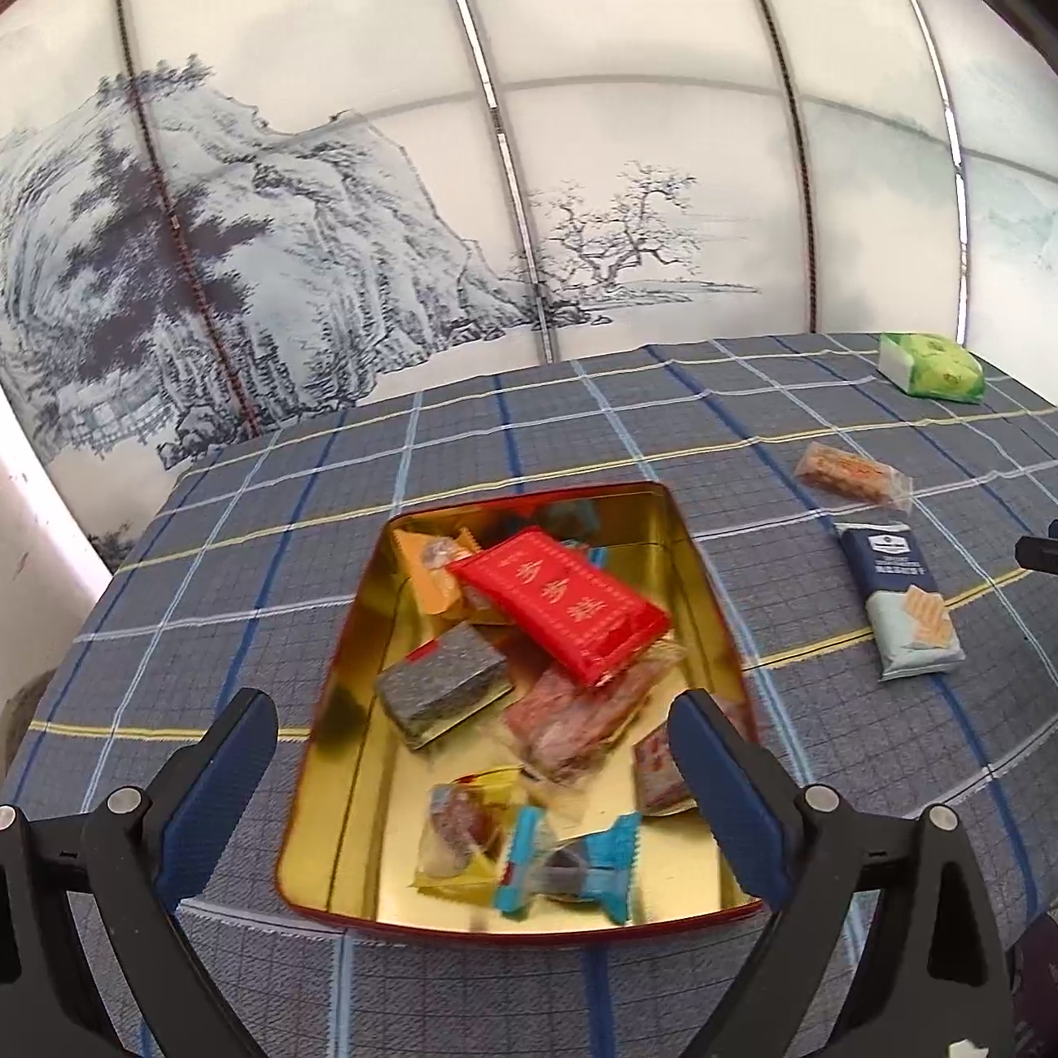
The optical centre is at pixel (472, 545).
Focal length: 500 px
**Locate the painted landscape screen in 3D relative to the camera. Output x, y, z in centimetres, where the axes are x right, y up, z backward.**
(-23.1, 44.8, -60.3)

**Suppose the camera sits at the origin with axes x right, y up, z backward. Where, in centimetres, is the red packet?**
(4.3, -2.4, -24.1)

**What are the coordinates, in centimetres, of the loose packets in a camera-centered frame with axes x right, y up, z backward?**
(23.8, -2.6, -20.7)

